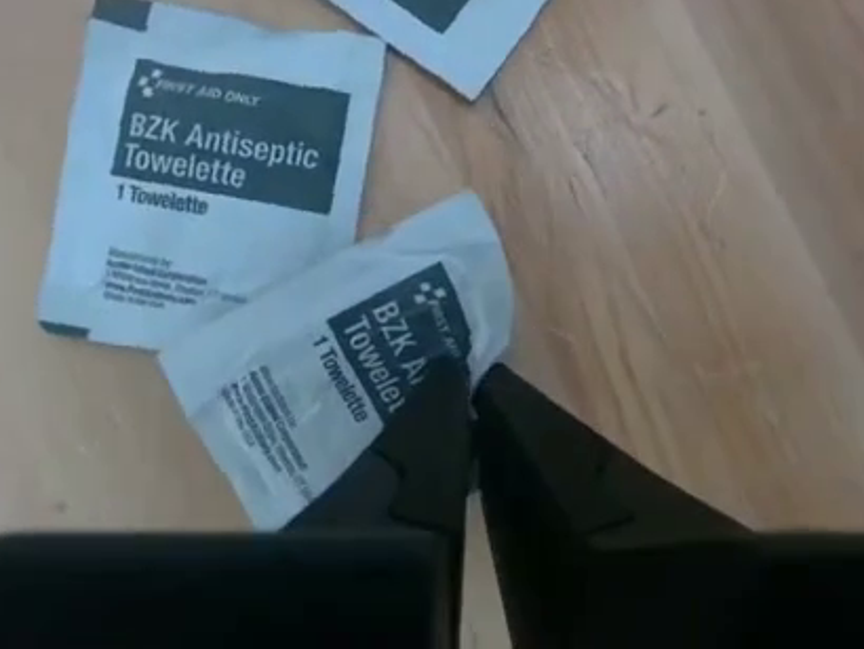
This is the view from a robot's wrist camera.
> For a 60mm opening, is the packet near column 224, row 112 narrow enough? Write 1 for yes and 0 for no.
1
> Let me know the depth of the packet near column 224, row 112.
I'd say 0.088m.
